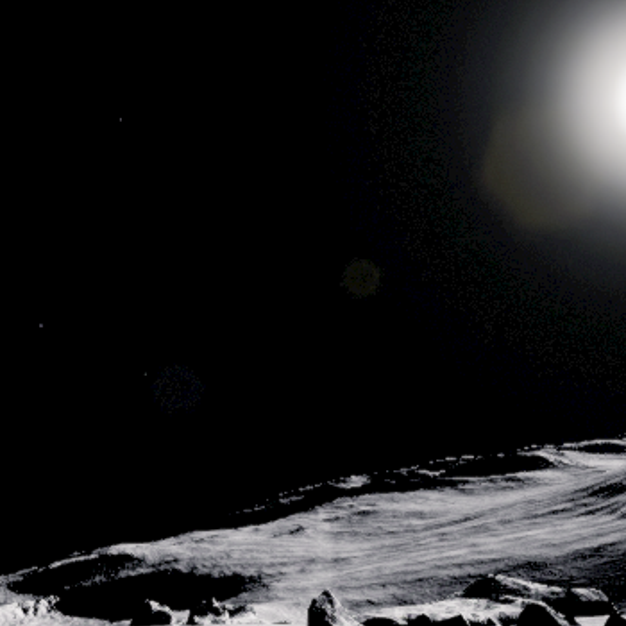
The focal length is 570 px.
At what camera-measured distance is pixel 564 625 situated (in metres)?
24.1

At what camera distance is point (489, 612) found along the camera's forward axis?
4234 cm

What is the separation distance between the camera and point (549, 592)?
158 feet

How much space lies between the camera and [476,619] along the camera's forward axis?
39.1m

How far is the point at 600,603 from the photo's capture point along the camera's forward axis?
47.4 metres
